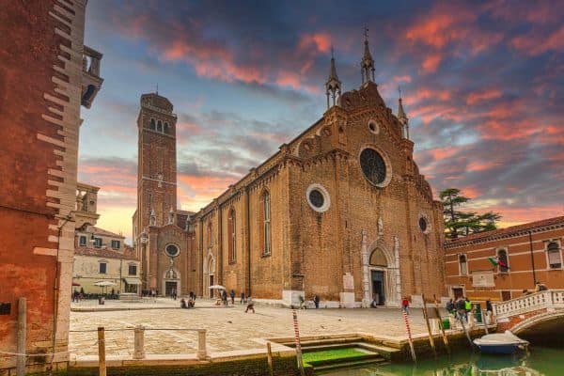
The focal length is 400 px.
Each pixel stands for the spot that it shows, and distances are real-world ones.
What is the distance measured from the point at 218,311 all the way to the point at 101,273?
26229mm

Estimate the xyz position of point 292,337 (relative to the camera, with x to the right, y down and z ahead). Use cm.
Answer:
(34, 469, 1263)

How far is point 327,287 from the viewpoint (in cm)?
2652

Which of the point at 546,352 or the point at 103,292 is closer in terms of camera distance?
the point at 546,352

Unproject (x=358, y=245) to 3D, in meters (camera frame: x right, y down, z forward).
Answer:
(5.44, 4.11, 28.66)

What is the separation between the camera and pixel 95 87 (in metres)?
11.7

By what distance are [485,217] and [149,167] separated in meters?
44.5

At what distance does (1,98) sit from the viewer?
8711 millimetres

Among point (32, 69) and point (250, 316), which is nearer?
point (32, 69)

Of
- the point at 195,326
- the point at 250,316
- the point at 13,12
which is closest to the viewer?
the point at 13,12

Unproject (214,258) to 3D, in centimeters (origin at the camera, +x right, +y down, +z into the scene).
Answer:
(-674, 702, 4044)

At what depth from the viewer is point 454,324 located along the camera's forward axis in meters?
16.3

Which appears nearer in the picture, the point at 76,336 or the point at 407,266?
the point at 76,336

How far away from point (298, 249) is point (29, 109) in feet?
61.8

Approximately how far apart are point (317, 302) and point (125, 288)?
29.1m

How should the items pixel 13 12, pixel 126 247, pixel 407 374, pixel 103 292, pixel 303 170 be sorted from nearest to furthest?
1. pixel 13 12
2. pixel 407 374
3. pixel 303 170
4. pixel 103 292
5. pixel 126 247

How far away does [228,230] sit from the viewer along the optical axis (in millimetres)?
37125

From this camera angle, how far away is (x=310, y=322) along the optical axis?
17.1 m

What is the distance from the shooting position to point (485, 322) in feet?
55.8

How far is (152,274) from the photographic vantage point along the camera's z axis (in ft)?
151

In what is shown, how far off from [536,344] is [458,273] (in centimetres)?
1545

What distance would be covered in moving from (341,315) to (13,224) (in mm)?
16674

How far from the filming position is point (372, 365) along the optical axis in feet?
41.2
